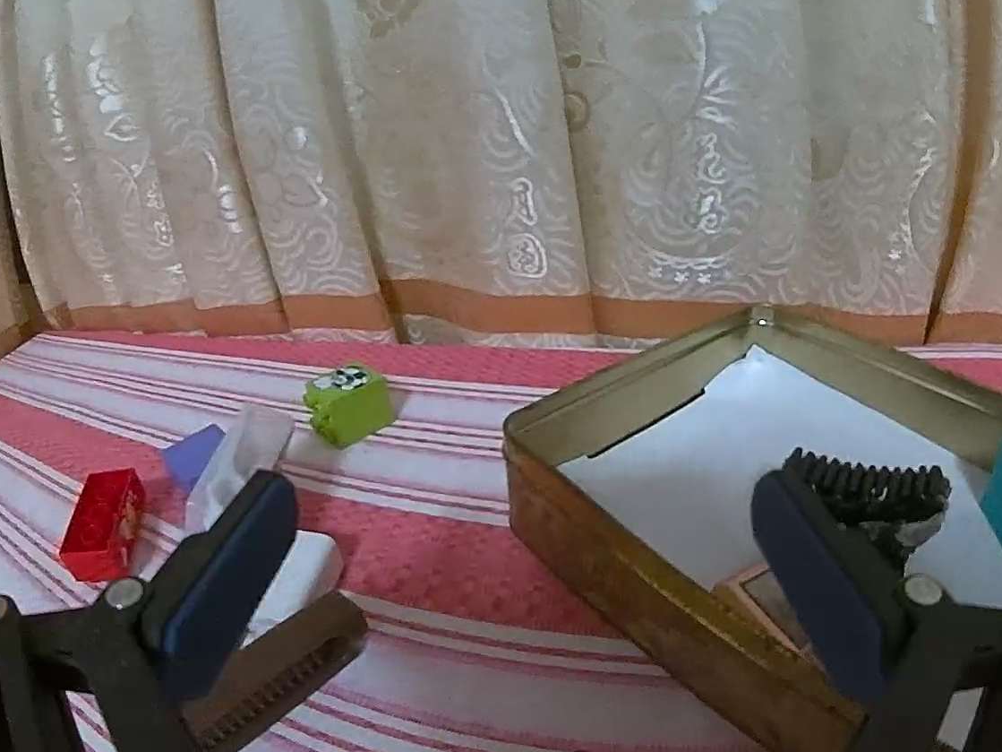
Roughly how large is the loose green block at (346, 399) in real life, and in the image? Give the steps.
Real size ≈ 4.4 cm
Opposite edges: (333, 369), (363, 438)
Apparent size = √((363 − 333)² + (438 − 369)²) = 75 px
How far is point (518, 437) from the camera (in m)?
0.228
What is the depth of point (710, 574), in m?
0.194
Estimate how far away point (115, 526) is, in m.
0.190
